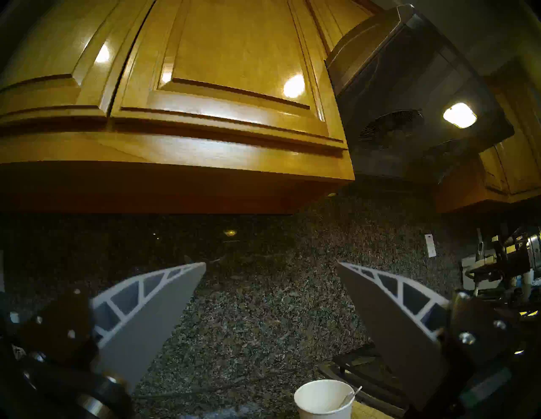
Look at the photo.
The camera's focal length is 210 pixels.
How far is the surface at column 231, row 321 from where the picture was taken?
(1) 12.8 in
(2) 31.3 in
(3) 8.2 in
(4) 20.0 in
4
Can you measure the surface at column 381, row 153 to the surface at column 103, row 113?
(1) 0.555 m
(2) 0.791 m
2
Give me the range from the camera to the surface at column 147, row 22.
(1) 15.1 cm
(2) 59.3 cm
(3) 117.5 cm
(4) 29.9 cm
4
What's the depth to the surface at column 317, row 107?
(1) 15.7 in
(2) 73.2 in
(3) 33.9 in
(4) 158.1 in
1
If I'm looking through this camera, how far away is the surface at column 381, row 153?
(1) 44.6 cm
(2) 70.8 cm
2
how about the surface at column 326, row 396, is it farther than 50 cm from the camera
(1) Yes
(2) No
2
